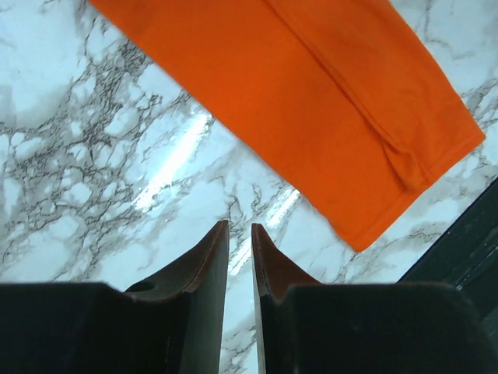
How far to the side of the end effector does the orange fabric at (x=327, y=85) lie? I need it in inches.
From here, 3.4 inches to the right.

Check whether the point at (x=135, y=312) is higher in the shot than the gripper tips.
No.

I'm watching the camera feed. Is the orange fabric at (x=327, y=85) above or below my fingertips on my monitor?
The orange fabric at (x=327, y=85) appears above the fingertips in the photo.

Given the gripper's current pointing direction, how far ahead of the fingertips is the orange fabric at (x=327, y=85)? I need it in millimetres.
It's 203 millimetres.

